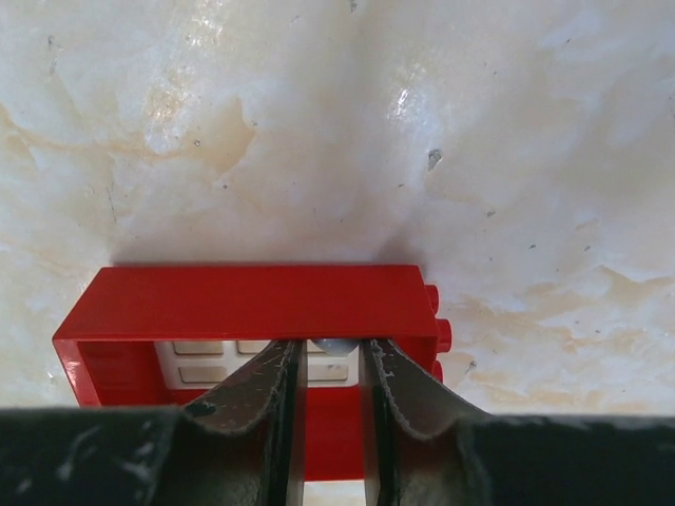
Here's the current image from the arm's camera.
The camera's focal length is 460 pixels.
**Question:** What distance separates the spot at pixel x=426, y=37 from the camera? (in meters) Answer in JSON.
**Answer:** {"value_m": 0.110}

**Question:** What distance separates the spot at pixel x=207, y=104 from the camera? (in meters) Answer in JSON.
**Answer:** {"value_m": 0.117}

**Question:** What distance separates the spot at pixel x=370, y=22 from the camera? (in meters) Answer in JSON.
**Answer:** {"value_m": 0.108}

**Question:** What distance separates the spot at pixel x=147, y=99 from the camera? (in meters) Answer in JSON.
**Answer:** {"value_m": 0.115}

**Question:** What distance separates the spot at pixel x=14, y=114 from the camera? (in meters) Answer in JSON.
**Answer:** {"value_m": 0.116}

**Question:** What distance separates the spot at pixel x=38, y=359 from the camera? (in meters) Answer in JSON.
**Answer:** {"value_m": 0.160}

